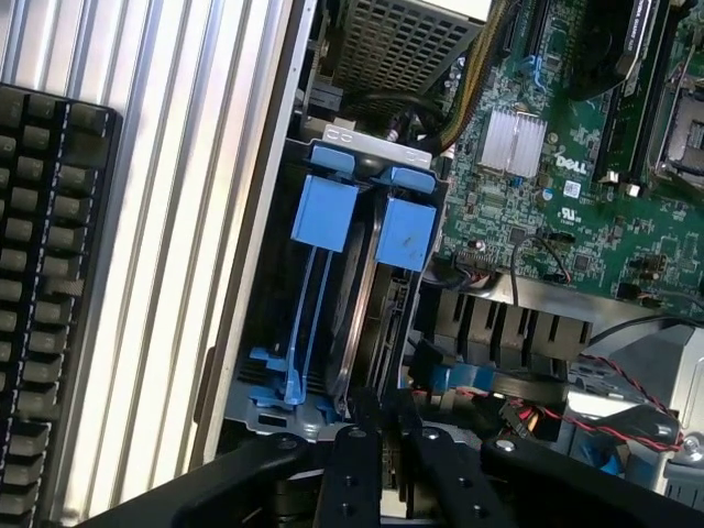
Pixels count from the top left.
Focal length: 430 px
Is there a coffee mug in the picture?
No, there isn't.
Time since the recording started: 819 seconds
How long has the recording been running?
819 seconds
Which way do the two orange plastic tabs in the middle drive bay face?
Those tabs are blue, not orange.
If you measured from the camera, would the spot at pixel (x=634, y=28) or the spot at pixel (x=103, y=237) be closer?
spot at pixel (x=634, y=28)
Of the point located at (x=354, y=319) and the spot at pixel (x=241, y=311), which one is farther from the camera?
point located at (x=354, y=319)
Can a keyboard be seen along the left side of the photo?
Yes, part of a black keyboard is visible there.
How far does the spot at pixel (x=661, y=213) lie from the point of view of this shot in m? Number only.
0.347
